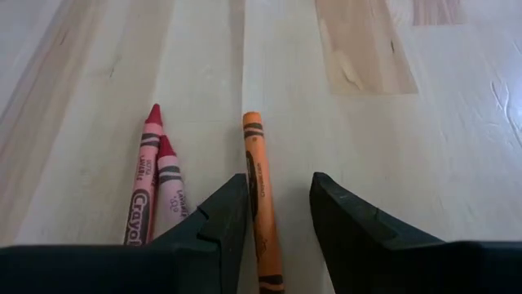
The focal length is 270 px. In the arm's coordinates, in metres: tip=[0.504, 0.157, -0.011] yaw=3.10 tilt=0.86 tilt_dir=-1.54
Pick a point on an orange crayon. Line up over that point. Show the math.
Orange crayon: at (258, 196)
Going straight down, the gripper lands at: (284, 190)
Error right in the picture ≈ -0.009 m
Error up in the picture ≈ -0.008 m
Picture right, in the arm's axes = (cos(yaw), sin(yaw)) = (cos(3.10), sin(3.10)) = (-0.999, 0.042)
Picture up, in the arm's axes = (-sin(yaw), cos(yaw)) = (-0.042, -0.999)
Move = error right · picture right + error up · picture up = -0.009 · (-0.999, 0.042) + (-0.008) · (-0.042, -0.999) = (0.009, 0.008) m
Goal = tip + move = (0.504, 0.157) + (0.009, 0.008) = (0.513, 0.165) m
Length of the move = √(0.009² + 0.008²) = 0.012 m
Lined up already (within 0.02 m)? 0.012 < 0.02, so yes
